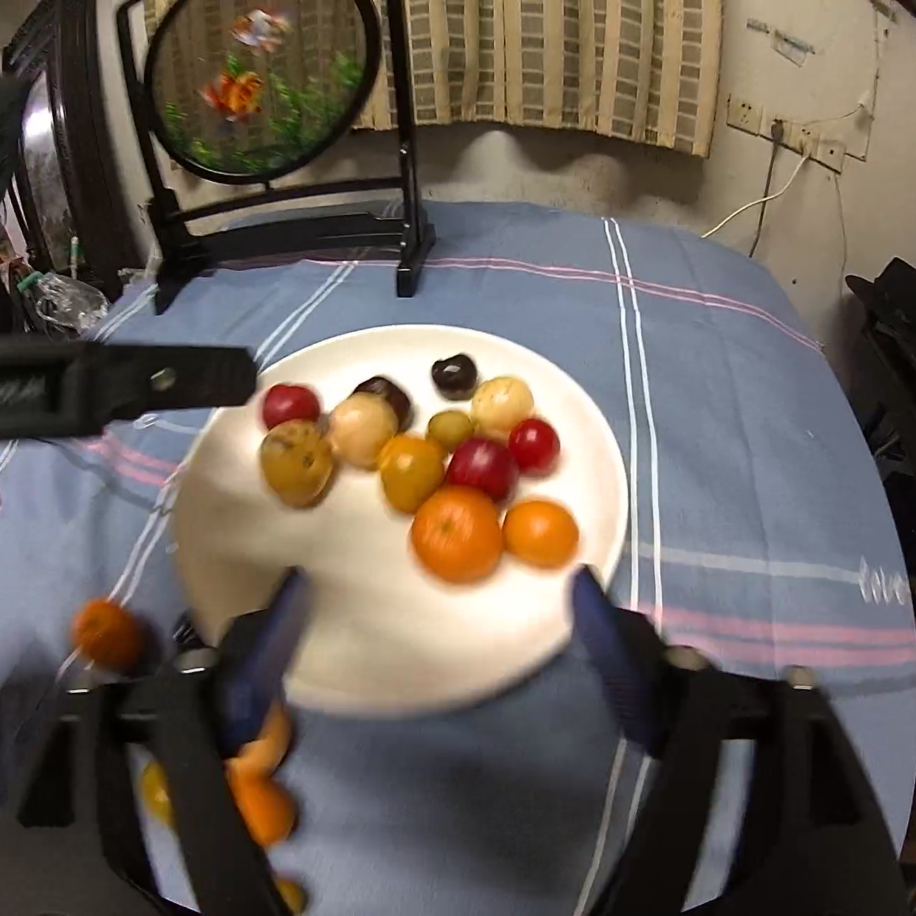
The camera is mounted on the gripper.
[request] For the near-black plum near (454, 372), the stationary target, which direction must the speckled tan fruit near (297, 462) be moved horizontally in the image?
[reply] right
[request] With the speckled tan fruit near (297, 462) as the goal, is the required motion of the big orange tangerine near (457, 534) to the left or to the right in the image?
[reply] left
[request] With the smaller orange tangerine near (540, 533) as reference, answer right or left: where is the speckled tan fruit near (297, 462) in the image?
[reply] left
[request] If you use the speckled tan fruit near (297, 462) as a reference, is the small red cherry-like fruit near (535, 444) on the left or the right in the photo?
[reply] right
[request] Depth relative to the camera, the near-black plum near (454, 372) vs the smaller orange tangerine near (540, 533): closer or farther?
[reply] farther
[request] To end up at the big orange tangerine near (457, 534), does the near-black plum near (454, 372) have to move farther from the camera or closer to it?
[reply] closer
